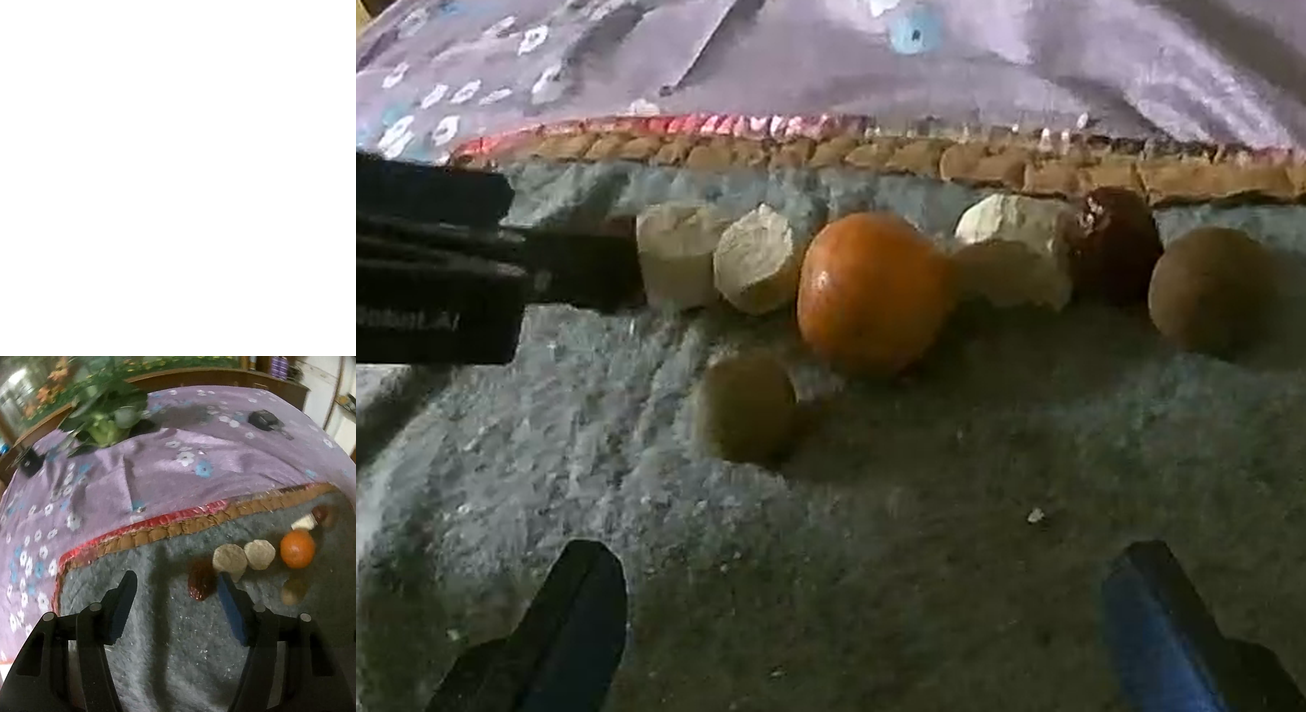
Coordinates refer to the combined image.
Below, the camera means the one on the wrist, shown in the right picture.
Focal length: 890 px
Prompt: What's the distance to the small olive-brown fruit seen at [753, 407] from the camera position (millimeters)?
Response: Its depth is about 185 millimeters.

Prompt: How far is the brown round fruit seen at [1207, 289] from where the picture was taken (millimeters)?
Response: Close to 163 millimeters.

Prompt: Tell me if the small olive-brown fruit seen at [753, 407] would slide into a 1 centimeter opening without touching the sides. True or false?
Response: False

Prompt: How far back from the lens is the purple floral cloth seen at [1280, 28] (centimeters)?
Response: Close to 24.5 centimeters.

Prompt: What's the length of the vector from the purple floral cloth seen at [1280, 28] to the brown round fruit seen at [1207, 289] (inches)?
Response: About 5.3 inches apart.

